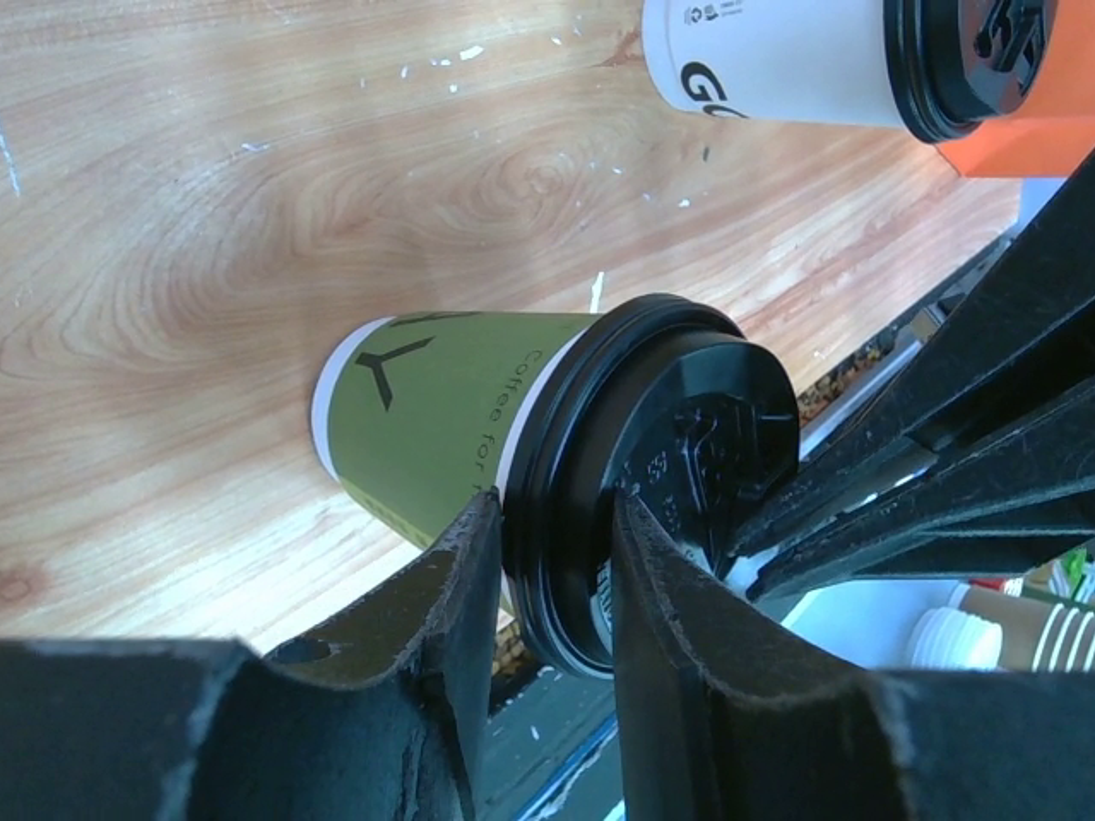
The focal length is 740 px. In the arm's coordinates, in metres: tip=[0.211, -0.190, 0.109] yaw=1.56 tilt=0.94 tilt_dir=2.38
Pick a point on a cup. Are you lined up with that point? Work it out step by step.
Cup: pixel (923, 67)
Going straight down, the gripper lands at: (393, 438)
Gap right in the picture ≈ 0.142 m
Gap up in the picture ≈ 0.101 m
Picture right, in the arm's axes = (cos(yaw), sin(yaw)) = (cos(1.56), sin(1.56)) = (0.011, 1.000)
Picture up, in the arm's axes = (-sin(yaw), cos(yaw)) = (-1.000, 0.011)
Move = gap right · picture right + gap up · picture up = 0.142 · (0.011, 1.000) + 0.101 · (-1.000, 0.011) = (-0.099, 0.143) m
New position = tip + move = (0.211, -0.190) + (-0.099, 0.143) = (0.112, -0.047) m
Distance to move = √((-0.099)² + 0.143²) = 0.174 m
Lined up (within 0.02 m)? 0.174 ≥ 0.02, so no
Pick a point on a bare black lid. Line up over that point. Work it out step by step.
Bare black lid: pixel (962, 43)
Going straight down, the gripper lands at: (393, 438)
Gap right in the picture ≈ 0.146 m
Gap up in the picture ≈ 0.107 m
Picture right, in the arm's axes = (cos(yaw), sin(yaw)) = (cos(1.56), sin(1.56)) = (0.011, 1.000)
Picture up, in the arm's axes = (-sin(yaw), cos(yaw)) = (-1.000, 0.011)
Move = gap right · picture right + gap up · picture up = 0.146 · (0.011, 1.000) + 0.107 · (-1.000, 0.011) = (-0.105, 0.147) m
New position = tip + move = (0.211, -0.190) + (-0.105, 0.147) = (0.106, -0.043) m
Distance to move = √((-0.105)² + 0.147²) = 0.181 m
Lined up before the move (within 0.02 m)? 0.181 ≥ 0.02, so no
